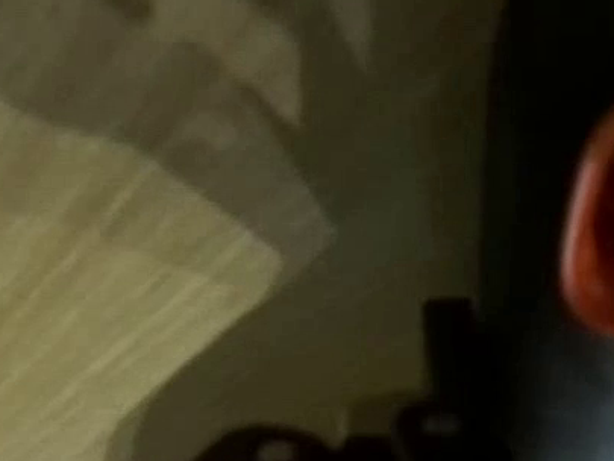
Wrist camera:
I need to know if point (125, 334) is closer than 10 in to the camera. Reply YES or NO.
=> YES
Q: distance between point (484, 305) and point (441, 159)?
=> 0.9 in
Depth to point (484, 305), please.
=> 5.5 in
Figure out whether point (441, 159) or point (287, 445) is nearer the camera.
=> point (287, 445)
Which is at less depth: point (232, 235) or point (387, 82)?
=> point (387, 82)
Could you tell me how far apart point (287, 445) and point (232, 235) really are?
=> 2.2 in
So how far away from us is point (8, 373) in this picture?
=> 8.4 in
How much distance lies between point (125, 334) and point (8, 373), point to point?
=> 1.2 in
